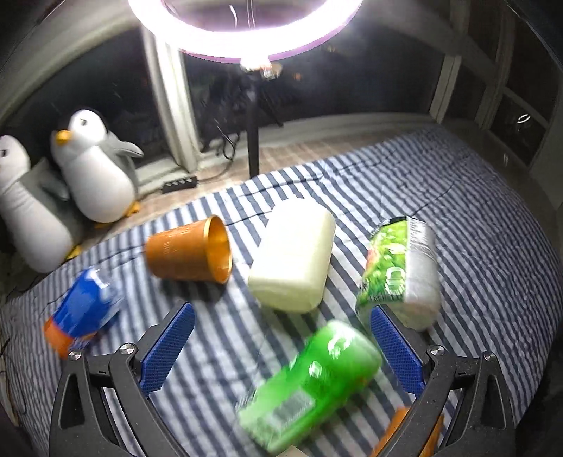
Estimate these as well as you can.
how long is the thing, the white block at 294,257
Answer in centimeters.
12.1 cm
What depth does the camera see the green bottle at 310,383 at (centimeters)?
13.6 cm
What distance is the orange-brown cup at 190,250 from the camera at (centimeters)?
19.5 cm
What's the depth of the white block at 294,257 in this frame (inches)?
7.4 in
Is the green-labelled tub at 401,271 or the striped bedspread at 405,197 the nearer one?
the green-labelled tub
